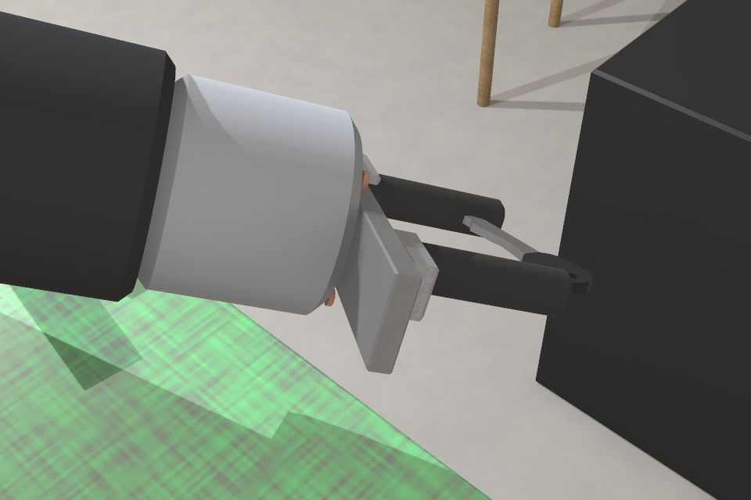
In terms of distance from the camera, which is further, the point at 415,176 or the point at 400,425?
the point at 415,176

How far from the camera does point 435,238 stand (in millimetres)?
1696

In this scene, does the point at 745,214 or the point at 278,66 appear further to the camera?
the point at 278,66

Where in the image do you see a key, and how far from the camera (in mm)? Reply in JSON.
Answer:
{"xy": [529, 253], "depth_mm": 258}

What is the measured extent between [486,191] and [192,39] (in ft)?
2.839

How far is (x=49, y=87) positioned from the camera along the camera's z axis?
197 mm

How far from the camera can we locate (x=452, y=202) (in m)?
0.276

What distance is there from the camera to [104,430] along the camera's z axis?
1.267ft

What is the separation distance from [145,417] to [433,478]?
0.125m

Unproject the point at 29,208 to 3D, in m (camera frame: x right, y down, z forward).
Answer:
(-0.074, -0.009, 0.197)

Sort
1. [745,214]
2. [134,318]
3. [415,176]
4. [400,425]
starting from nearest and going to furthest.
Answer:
[134,318], [745,214], [400,425], [415,176]

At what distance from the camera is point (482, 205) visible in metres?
0.279

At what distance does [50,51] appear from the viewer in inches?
7.98

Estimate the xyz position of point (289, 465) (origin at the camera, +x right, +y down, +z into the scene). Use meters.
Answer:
(-0.035, 0.087, 0.373)

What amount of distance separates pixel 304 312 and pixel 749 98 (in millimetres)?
900

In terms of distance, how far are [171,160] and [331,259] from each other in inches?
1.73

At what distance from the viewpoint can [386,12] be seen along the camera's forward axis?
2279 mm

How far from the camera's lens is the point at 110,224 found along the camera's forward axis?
20.2 centimetres
